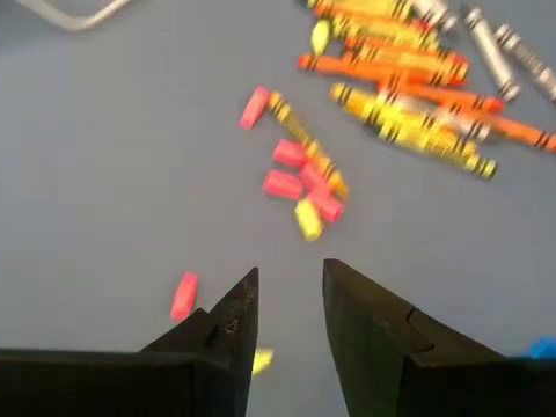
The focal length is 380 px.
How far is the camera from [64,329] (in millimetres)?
221

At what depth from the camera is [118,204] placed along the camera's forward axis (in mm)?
248

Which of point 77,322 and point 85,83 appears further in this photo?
point 85,83

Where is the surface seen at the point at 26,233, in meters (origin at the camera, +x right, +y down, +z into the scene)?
(-0.170, 0.017, 0.239)

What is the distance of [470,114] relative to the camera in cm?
27.6

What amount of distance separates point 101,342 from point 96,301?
0.025 metres

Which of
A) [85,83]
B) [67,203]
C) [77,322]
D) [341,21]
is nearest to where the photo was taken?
[77,322]

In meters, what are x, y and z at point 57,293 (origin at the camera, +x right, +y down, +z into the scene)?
(-0.142, 0.055, 0.228)

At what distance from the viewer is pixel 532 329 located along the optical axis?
238 millimetres

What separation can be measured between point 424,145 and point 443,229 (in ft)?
0.194

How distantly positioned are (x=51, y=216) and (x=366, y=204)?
214 mm

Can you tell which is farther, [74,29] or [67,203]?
[74,29]

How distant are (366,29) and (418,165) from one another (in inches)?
4.53

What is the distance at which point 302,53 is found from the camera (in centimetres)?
29.3

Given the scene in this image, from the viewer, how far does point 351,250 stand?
0.810ft

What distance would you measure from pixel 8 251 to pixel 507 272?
12.80 inches

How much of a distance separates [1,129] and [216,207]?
0.174 m

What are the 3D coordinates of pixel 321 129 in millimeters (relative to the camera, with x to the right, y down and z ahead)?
(30, -57, 273)

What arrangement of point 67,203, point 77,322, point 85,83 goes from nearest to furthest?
1. point 77,322
2. point 67,203
3. point 85,83

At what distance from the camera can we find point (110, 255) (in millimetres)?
237

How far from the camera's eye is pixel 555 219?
0.261 meters

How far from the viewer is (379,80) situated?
28.3 centimetres
